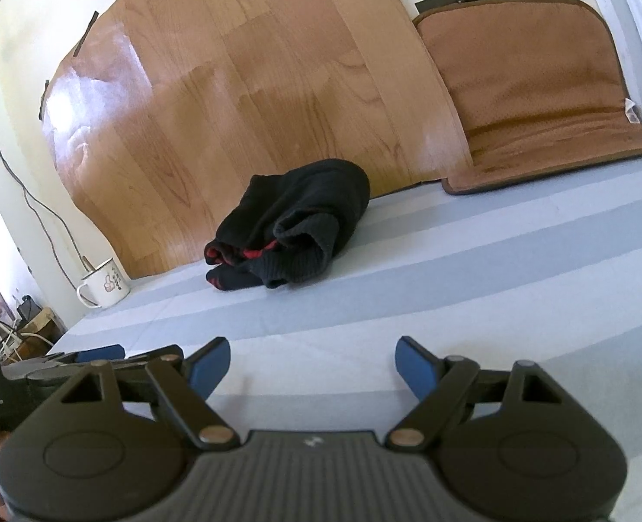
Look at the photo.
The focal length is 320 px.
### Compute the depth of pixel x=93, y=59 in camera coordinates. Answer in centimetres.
About 38.3 centimetres.

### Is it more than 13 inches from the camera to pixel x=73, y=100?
Yes

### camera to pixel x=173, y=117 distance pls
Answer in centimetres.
That's 41.9 centimetres.

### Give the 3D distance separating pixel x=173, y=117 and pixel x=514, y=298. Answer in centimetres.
Best guess: 48.6 centimetres.

